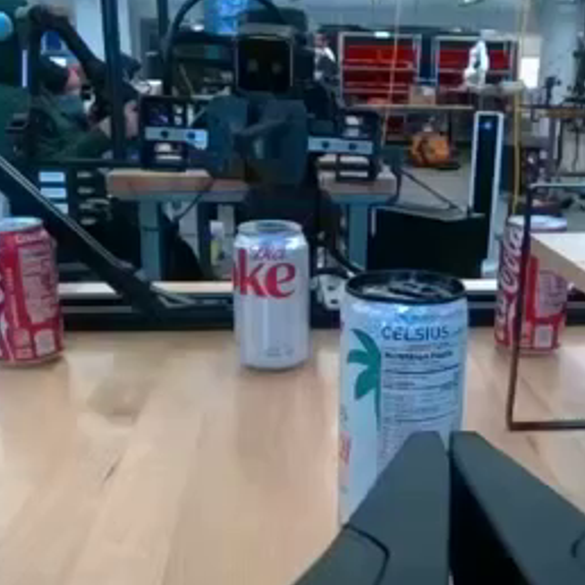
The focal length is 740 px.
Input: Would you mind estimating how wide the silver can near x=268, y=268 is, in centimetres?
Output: ~6 centimetres.
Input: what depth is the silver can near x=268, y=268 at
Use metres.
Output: ~0.61 metres.
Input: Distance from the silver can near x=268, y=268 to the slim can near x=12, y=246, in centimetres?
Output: ~21 centimetres.
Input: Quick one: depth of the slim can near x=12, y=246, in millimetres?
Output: ~608 millimetres.
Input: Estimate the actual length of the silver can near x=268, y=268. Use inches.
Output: ~5 inches.
